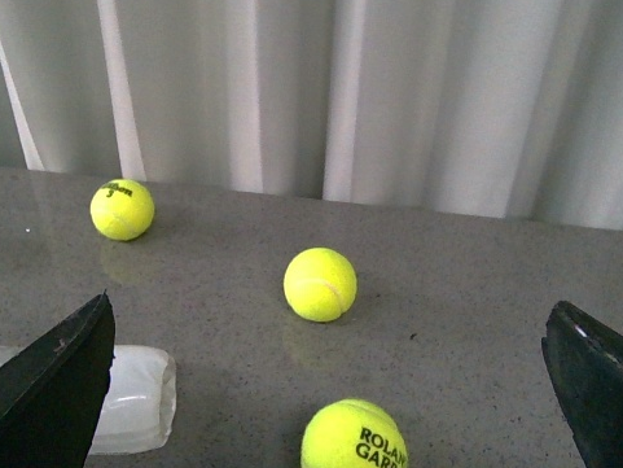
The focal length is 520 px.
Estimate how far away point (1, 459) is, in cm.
6.7
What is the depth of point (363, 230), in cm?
62.6
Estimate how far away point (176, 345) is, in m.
0.458
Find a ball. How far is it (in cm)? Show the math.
Location: (354, 455)
Endpoints: (302, 449), (406, 449)
Apparent span = 406 - 302 = 104 px
Real span: about 6.7 cm
Depth = focal length * real span / apparent span = 520 * 6.7 / 104 = 33.5 cm
